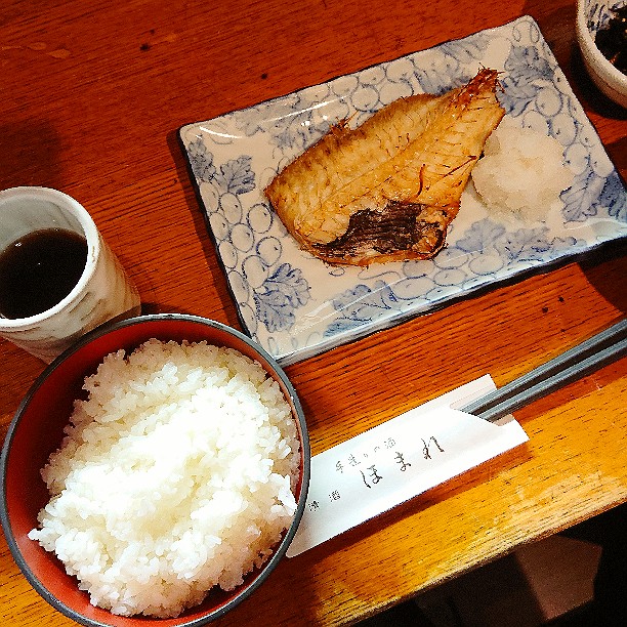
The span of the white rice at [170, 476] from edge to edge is 5.1 in.
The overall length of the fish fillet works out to 5.2 in.
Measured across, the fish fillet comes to 3.4 in.
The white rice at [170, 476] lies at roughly 17.2 in from the camera.
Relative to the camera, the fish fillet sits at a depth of 21.6 in.
